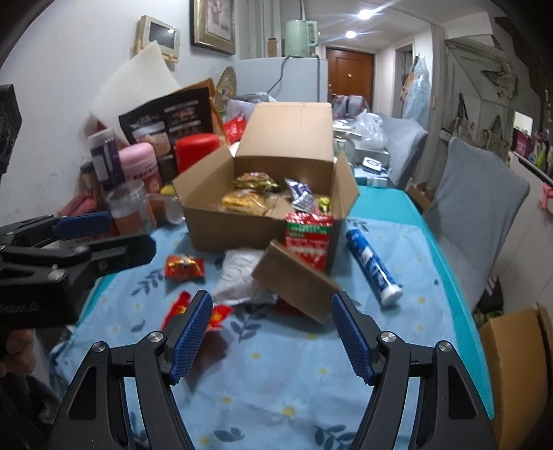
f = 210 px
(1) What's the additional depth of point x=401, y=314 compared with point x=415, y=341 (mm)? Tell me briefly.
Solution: Roughly 37 mm farther from the camera.
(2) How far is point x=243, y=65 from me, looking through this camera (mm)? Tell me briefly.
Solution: 884 mm, roughly.
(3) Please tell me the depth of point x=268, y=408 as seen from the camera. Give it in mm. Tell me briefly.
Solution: Around 162 mm.
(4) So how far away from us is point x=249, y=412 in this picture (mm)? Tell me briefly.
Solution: About 159 mm from the camera.
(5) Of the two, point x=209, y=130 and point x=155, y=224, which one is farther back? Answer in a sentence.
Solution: Point x=209, y=130 is further.
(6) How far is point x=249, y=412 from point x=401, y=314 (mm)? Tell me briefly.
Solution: About 225 mm, straight-line.
